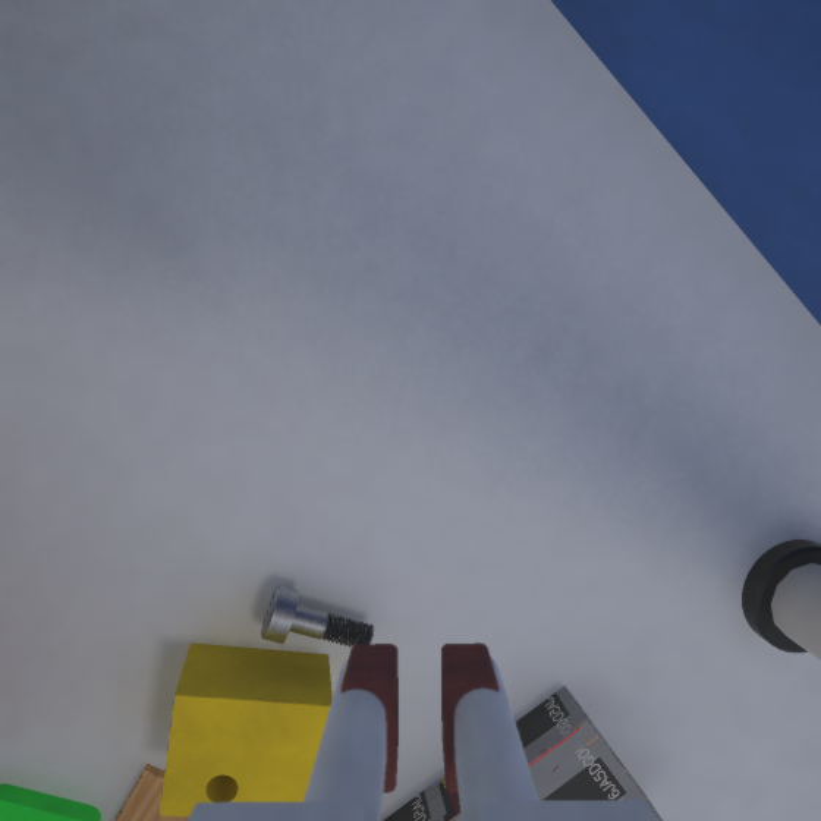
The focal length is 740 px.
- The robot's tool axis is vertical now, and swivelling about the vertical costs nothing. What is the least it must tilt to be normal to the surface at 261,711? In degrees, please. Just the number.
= 0
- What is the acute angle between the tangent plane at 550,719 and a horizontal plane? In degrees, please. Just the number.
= 90
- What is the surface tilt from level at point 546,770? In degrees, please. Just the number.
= 0
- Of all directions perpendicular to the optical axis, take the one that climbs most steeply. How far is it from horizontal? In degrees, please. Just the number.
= 13
